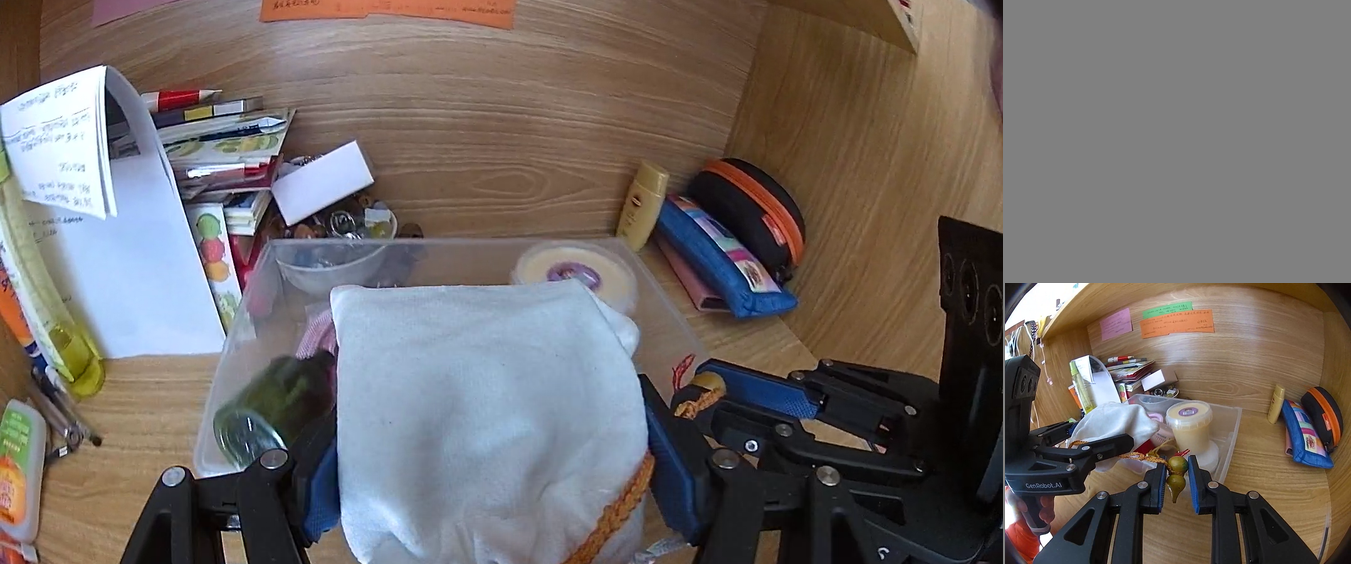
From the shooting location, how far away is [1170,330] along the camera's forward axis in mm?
286

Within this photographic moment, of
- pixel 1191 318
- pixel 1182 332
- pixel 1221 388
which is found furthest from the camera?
pixel 1221 388

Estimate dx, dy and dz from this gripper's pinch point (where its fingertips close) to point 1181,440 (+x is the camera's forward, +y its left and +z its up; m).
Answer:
(0.061, -0.007, 0.017)

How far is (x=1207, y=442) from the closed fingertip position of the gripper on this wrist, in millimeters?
88

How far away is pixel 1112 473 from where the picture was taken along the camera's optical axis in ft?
0.76

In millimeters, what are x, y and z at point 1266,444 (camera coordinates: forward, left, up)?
(240, -195, -39)

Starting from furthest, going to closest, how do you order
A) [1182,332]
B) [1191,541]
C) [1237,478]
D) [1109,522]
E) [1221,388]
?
[1221,388], [1182,332], [1237,478], [1191,541], [1109,522]

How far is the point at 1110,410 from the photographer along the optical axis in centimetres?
13.1

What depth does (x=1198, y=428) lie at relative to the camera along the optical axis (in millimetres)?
169

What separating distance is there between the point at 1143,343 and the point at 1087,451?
372 mm

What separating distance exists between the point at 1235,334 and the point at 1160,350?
0.684 feet

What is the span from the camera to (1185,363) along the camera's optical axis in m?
0.34

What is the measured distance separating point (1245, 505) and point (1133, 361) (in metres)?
0.39

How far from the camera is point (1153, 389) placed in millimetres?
344

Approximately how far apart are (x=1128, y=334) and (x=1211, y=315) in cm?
25.7

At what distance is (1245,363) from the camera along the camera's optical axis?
273 mm

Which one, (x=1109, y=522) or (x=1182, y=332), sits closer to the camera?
(x=1109, y=522)

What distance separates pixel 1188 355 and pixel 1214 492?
33.8 cm

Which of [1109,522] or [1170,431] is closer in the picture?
[1109,522]

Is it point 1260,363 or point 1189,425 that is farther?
point 1260,363

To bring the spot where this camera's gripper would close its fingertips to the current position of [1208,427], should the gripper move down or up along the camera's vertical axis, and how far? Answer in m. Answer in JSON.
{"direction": "up", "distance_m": 0.036}

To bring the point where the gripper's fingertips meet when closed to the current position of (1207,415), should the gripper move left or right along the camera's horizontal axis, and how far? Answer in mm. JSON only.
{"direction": "right", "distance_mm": 41}

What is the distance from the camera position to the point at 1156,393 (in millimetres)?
343

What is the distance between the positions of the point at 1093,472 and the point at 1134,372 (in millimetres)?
249

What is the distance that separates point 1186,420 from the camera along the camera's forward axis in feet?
0.56

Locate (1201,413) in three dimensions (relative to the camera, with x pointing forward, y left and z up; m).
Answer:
(0.180, -0.034, 0.018)

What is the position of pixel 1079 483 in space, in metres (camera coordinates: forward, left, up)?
(0.069, 0.068, -0.040)
